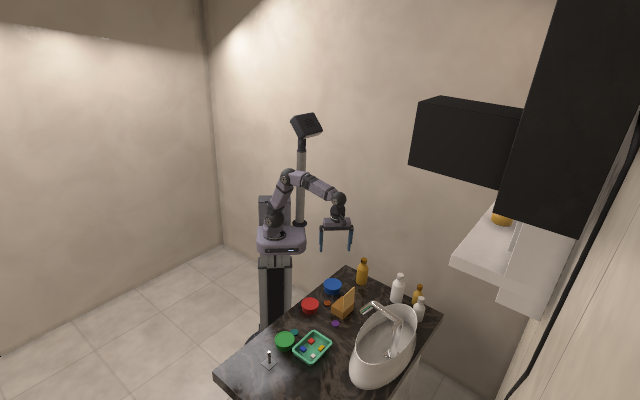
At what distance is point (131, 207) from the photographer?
111.37 inches

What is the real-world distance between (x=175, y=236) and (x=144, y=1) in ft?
6.198

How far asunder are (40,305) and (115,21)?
6.699 ft

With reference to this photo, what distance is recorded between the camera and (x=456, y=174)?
730mm

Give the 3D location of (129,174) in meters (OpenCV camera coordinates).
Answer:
(-1.469, -0.197, 2.731)

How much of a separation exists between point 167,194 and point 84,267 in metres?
0.817

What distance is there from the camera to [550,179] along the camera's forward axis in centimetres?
59.2

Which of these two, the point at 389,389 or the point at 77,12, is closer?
the point at 389,389

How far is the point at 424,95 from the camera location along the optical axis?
6.287 ft

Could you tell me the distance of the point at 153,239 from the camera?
121.24 inches

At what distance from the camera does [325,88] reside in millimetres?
2303

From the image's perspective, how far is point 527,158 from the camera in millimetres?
603

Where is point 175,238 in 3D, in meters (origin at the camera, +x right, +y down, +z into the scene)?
(-1.329, 0.354, 3.258)

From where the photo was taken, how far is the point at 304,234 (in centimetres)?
203.0

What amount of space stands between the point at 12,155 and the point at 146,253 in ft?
4.062

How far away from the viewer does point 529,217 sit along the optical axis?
24.86 inches

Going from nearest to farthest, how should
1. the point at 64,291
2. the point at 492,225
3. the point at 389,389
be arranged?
1. the point at 492,225
2. the point at 389,389
3. the point at 64,291

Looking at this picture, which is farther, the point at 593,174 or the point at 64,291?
the point at 64,291

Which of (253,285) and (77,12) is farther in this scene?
(253,285)

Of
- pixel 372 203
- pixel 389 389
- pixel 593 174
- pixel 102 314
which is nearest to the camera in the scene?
pixel 593 174

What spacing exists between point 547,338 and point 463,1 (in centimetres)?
155.4

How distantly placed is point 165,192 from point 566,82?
301.3 centimetres

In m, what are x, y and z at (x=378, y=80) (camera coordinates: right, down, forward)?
(0.339, -0.693, 2.054)
